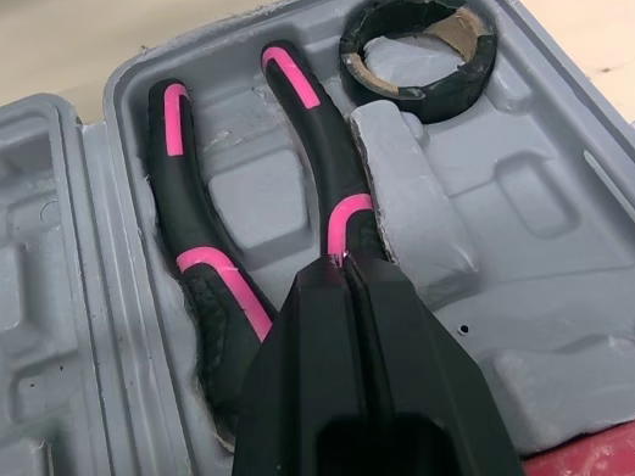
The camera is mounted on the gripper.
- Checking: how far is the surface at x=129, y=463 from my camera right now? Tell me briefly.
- Estimated at 3.5 inches.
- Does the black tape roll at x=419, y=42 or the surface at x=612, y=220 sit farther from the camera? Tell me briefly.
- the black tape roll at x=419, y=42
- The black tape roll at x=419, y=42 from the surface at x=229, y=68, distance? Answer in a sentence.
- I get 2.2 inches.
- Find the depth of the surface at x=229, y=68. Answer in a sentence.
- Its depth is about 5.5 inches.
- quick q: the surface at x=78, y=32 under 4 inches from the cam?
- no
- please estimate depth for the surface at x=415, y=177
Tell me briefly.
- Around 4.5 inches.
